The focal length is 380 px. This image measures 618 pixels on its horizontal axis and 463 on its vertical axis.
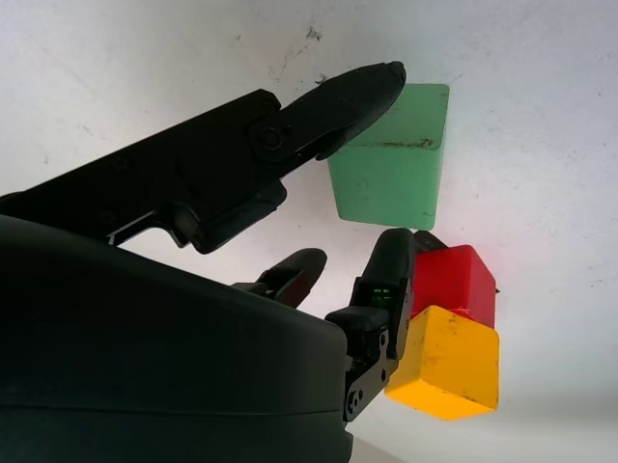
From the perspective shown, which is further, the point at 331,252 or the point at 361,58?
the point at 331,252

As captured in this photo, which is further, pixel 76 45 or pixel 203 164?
pixel 76 45

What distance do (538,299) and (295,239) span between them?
0.187 m

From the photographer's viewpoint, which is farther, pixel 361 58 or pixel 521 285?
pixel 521 285

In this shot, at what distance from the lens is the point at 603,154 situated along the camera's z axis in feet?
0.571

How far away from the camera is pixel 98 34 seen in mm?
215

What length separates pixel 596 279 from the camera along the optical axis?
23.6 cm

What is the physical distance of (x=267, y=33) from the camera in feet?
0.596

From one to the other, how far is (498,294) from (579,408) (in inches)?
8.58

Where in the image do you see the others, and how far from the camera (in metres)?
(448, 282), 0.238 metres

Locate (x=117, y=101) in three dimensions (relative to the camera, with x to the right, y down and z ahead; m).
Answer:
(-0.135, -0.088, 0.254)

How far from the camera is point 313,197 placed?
27.1cm

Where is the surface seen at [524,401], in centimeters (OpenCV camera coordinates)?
(23.1, 18.8, 41.8)

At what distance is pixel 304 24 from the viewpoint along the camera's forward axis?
0.566ft

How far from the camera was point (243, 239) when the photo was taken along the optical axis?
34.1cm

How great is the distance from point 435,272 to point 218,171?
0.196 metres

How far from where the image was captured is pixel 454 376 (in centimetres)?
20.2
